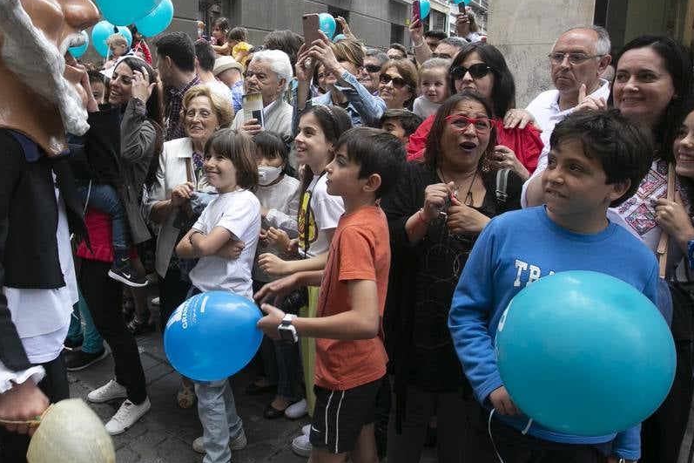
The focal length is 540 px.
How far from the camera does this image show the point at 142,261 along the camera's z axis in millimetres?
3311

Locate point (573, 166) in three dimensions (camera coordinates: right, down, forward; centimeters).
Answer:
(64, -19, 170)

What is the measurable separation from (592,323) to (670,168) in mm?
1138

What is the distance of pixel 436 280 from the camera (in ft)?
7.91

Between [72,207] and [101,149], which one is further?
[101,149]

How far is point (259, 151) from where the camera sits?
3.10m

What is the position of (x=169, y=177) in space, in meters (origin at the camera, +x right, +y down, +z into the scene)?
(-1.09, -0.33, 3.16)

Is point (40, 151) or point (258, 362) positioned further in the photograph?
point (258, 362)

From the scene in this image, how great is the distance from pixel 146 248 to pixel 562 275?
8.56 ft

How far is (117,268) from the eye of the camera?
9.59 ft

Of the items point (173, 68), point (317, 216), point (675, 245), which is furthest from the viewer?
point (173, 68)

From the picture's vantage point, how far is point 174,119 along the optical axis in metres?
3.85

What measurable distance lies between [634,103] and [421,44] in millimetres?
3666

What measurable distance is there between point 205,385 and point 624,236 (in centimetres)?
189

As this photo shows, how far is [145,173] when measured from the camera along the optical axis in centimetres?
305

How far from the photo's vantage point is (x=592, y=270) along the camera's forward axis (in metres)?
1.75

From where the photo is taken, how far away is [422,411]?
8.31 feet

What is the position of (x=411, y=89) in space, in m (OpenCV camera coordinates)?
(0.45, -1.05, 4.06)

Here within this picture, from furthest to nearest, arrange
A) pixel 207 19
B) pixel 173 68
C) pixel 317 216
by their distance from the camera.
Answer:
1. pixel 207 19
2. pixel 173 68
3. pixel 317 216

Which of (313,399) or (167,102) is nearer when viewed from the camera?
(313,399)

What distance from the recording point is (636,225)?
2.20 metres

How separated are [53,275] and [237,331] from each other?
0.64 meters

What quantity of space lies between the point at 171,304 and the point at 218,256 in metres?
0.82
